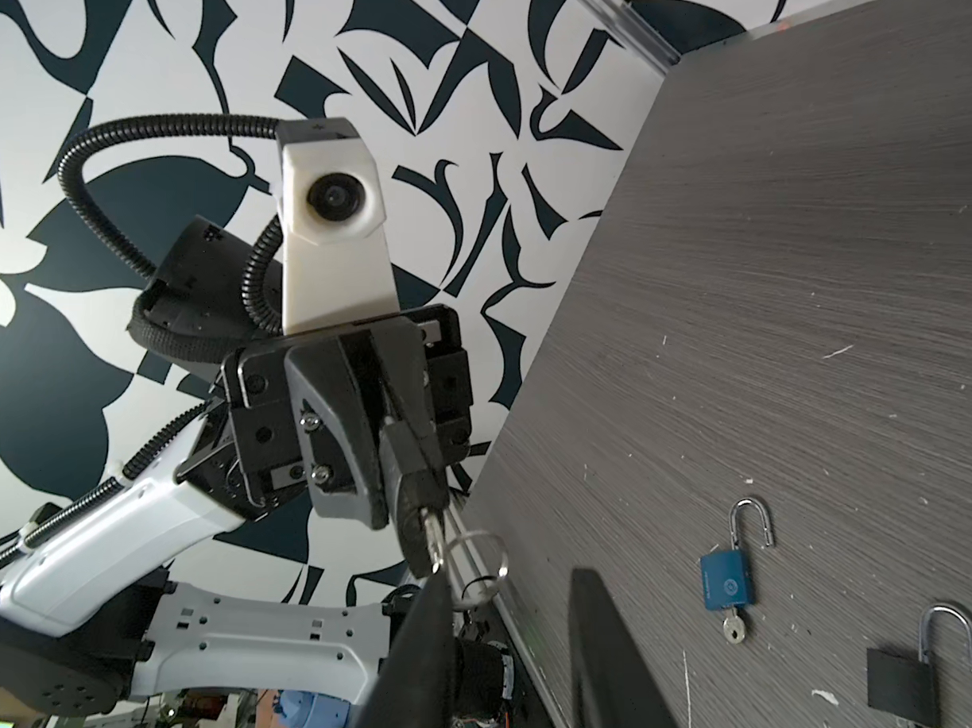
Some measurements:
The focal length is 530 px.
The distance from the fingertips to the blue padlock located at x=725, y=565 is 37.4 cm.
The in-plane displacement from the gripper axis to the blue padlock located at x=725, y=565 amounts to 16.3 cm right and 26.4 cm down.
